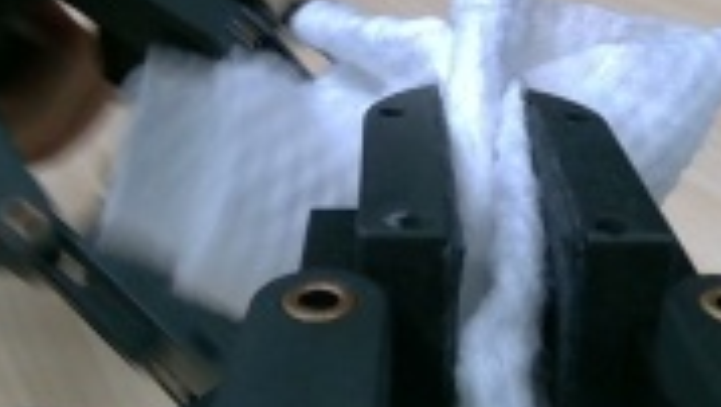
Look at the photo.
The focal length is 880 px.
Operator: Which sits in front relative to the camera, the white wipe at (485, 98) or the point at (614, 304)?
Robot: The point at (614, 304).
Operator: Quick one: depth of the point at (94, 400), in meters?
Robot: 0.281 meters.
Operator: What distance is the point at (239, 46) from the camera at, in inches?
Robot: 6.5 inches.
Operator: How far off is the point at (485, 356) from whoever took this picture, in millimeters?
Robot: 82 millimeters.
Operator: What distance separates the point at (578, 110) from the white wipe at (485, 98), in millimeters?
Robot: 10 millimeters.
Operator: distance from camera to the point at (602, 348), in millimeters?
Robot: 75 millimeters.
